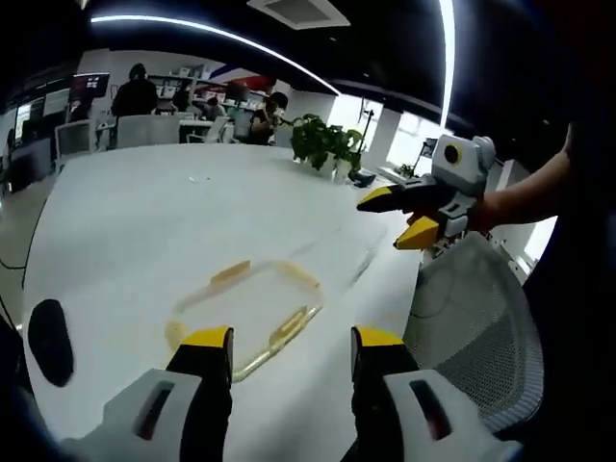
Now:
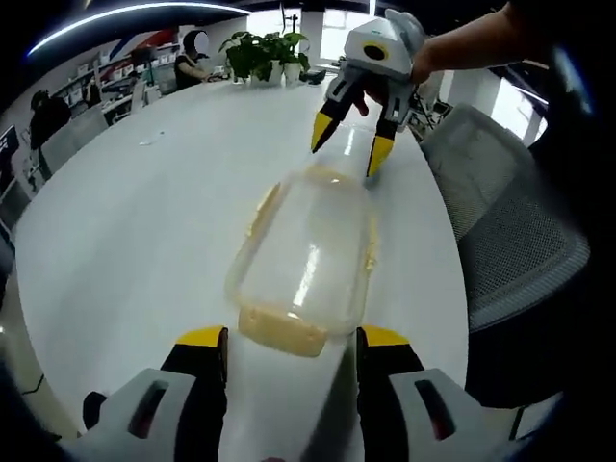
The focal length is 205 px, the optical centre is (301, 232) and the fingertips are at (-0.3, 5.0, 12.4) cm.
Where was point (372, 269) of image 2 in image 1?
[269, 355]
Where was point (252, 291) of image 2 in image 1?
[188, 320]
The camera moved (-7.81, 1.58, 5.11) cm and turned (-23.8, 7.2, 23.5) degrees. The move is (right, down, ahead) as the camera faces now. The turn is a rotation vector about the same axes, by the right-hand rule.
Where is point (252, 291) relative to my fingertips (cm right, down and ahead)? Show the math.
Same point in image 1: (188, 320)
Lens distortion: too large to triangulate
Estimated depth: about 15.5 cm
Right of the camera: about -3.9 cm
Down from the camera: about 4.7 cm
From the fingertips = (right, down, depth) - fingertips = (-3.9, 4.7, 15.5) - (-0.3, 5.0, 12.4) = (-3.6, -0.3, 3.1) cm
If I closed now, would that point be between the fingertips? no
